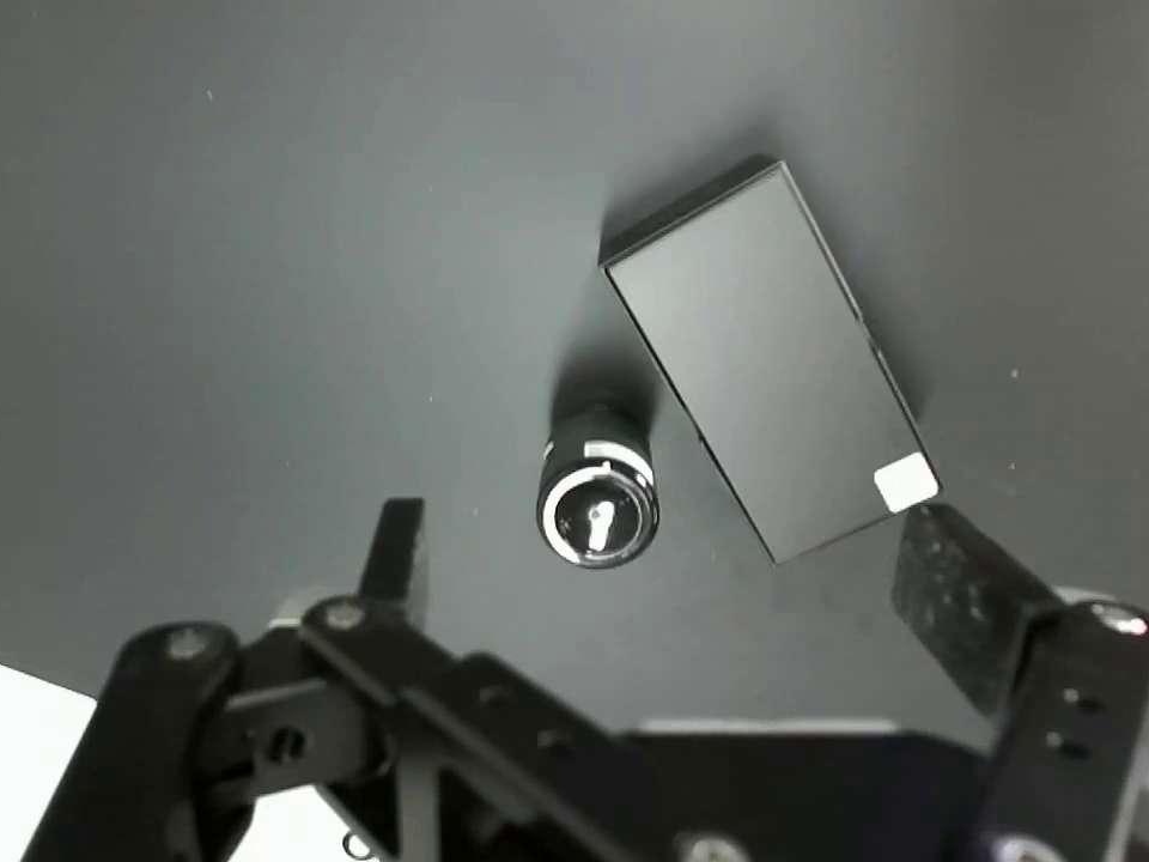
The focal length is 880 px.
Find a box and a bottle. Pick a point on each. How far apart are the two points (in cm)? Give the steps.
Box: pixel (770, 358), depth: about 45.5 cm
Bottle: pixel (597, 508), depth: about 44.8 cm
Offset across the image: about 11.9 cm
Depth offset = 45.5 - 44.8 = 0.7 cm
Distance = sqrt(offset across the image^2 + depth offset^2) = sqrt(11.9^2 + 0.7^2) = 11.9 cm
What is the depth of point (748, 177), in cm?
43.1
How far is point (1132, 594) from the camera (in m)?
0.561
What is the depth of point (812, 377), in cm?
45.7
